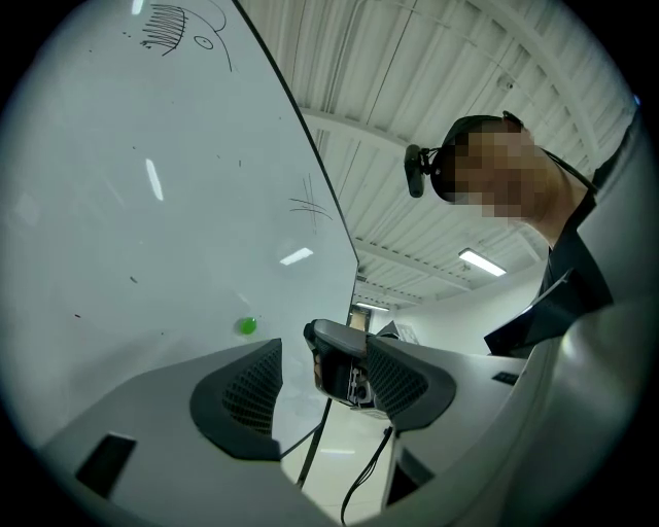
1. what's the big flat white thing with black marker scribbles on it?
it's a whiteboard.
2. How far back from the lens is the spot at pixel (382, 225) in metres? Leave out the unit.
2.25
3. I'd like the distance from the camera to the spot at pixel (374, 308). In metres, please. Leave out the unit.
4.55
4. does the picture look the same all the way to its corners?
no, it's a fisheye-style view that goes black in the corners.
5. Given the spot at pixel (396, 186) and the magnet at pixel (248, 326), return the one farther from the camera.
spot at pixel (396, 186)
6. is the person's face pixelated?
yes, it's blurred out with blocks.
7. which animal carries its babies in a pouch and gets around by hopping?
a kangaroo does that.
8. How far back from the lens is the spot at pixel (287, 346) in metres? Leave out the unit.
0.33
